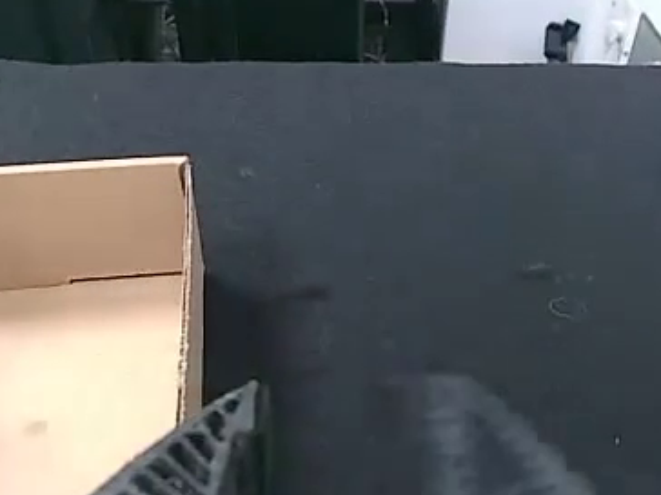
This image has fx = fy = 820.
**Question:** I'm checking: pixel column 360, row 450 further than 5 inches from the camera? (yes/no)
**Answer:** Yes

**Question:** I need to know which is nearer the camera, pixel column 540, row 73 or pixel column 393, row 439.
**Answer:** Pixel column 393, row 439

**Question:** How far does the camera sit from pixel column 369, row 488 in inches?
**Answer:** 9.6 inches

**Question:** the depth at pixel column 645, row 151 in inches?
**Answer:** 14.1 inches

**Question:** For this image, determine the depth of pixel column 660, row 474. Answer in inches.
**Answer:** 9.6 inches

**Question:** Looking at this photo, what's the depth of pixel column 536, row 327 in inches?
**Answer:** 11.4 inches

